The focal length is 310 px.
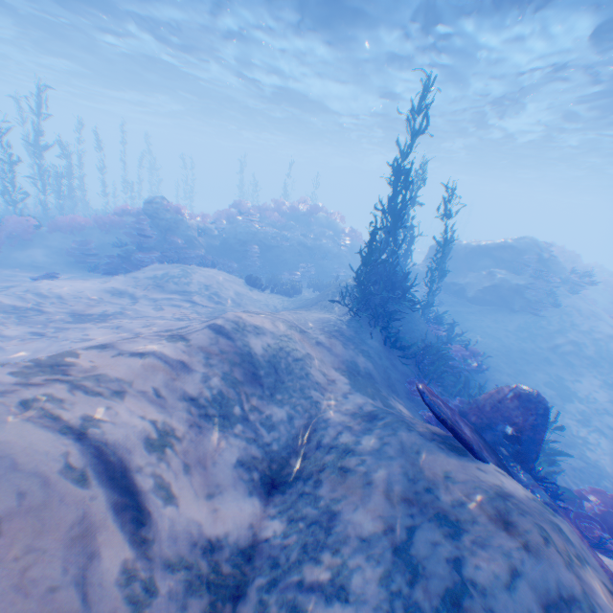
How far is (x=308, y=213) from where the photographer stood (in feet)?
74.5

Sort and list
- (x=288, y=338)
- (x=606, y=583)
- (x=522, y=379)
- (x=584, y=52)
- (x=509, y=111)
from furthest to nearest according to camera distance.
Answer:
(x=509, y=111) > (x=584, y=52) > (x=522, y=379) > (x=288, y=338) > (x=606, y=583)

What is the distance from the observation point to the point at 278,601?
9.54 feet

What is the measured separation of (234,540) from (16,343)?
6327 millimetres

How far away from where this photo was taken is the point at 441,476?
3.82 m

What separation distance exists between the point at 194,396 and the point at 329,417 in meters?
2.10

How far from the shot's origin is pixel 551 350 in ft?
45.8

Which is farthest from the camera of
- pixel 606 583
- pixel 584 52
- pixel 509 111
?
pixel 509 111

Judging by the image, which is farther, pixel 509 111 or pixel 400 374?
pixel 509 111

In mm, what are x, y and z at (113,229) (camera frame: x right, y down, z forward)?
(-10321, -4123, 16391)

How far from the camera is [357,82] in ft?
68.8

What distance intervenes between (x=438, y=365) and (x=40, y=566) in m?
9.44

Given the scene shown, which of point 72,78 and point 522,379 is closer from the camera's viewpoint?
point 522,379

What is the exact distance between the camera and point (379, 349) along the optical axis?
878 cm

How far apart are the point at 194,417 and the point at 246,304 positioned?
8.35m

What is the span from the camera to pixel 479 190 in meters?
73.9

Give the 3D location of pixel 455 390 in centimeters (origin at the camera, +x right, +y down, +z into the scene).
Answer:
(495, 279, 1020)

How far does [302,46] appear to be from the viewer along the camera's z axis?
675 inches

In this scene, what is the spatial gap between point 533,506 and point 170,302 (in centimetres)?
1028

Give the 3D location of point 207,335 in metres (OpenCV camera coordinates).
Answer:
(-1.67, 0.49, 5.17)

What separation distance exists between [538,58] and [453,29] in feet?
15.5

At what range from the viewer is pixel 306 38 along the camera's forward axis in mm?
16234

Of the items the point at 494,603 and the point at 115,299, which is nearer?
the point at 494,603
